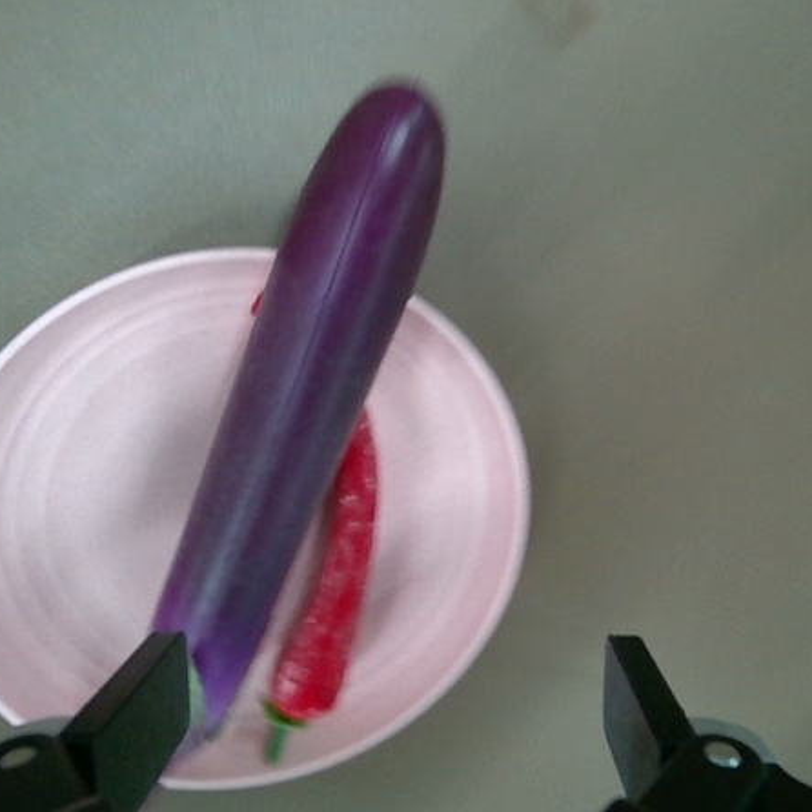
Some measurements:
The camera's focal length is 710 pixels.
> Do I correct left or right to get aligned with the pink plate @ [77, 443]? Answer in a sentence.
From the hand's current position, the pink plate @ [77, 443] is to the left.
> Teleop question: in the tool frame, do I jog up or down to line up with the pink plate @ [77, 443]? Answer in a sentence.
To aim directly at the pink plate @ [77, 443], the end effector must shift, in its own frame, up.
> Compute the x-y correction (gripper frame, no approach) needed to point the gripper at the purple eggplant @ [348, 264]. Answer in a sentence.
The in-plane displacement from the gripper axis to the purple eggplant @ [348, 264] amounts to 0.6 in left and 3.6 in up.
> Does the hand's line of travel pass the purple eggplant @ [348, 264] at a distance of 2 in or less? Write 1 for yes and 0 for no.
0
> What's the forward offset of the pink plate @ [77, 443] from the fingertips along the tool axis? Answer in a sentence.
The fingertips would draw even with the pink plate @ [77, 443] after a forward move of 3.1 in.
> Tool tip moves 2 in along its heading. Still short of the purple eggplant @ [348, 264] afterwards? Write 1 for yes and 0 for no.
0
